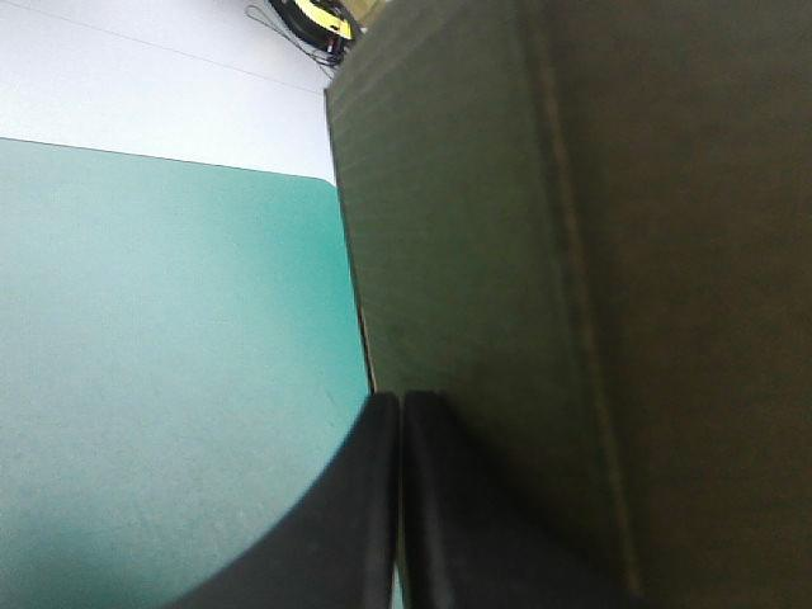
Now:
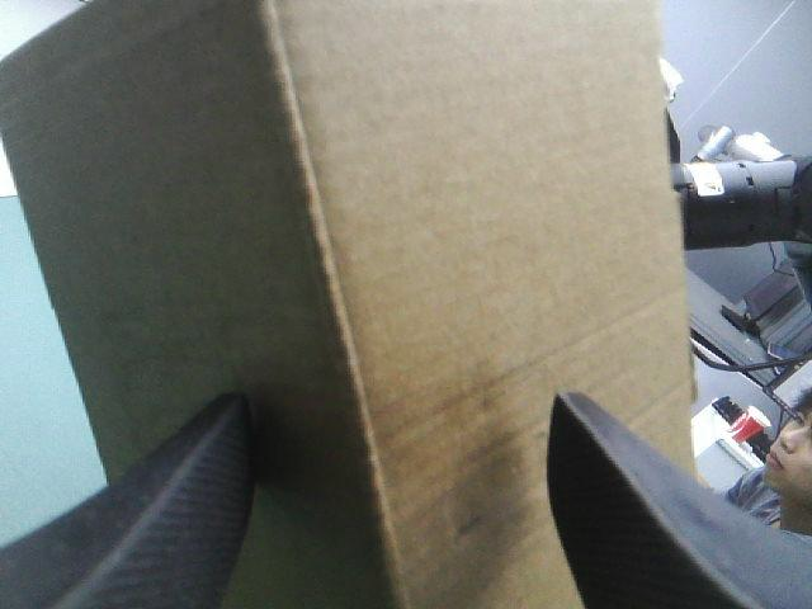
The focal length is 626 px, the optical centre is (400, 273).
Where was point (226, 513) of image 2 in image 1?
on the gripper
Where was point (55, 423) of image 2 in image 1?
[190, 357]
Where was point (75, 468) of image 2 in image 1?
[201, 400]
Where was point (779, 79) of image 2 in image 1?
out of view
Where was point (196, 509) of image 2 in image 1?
on the gripper
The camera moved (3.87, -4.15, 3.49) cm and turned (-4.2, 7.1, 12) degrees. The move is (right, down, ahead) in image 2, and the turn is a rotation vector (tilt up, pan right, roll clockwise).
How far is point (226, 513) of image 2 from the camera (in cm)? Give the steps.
Match in image 1: it moves with the camera, so can't triangulate
Depth by eye ≈ 10.3 cm
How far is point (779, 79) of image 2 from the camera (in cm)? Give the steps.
Match in image 1: out of view, so can't triangulate
Depth by eye ≈ 373.0 cm
